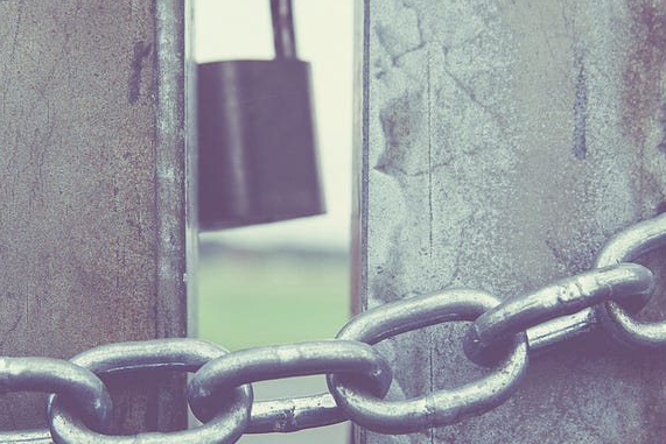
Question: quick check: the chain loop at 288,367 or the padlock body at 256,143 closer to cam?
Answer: Comparing the chain loop at 288,367 and the padlock body at 256,143, the smaller distance from the camera belongs to the chain loop.

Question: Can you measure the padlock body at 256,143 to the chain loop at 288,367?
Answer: Between the padlock body at 256,143 and the chain loop at 288,367, the distance is 4.5 inches.

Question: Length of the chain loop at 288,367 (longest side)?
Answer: The physical length of the chain loop at 288,367 comes to roughly 1.6 inches.

